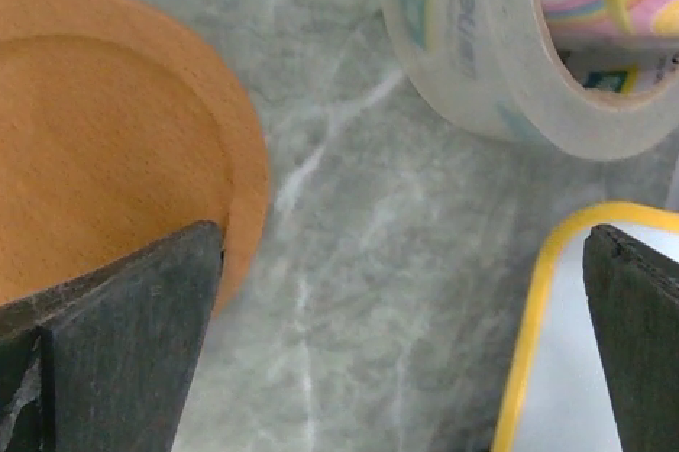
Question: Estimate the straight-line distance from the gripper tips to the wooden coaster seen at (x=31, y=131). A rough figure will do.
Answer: Roughly 0.08 meters.

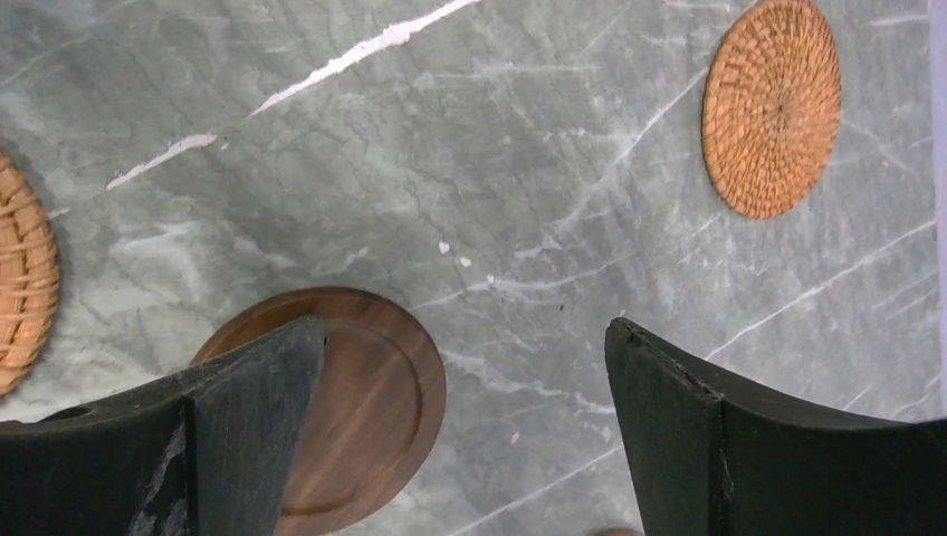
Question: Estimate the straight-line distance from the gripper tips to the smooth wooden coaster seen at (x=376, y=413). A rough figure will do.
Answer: Roughly 0.05 meters.

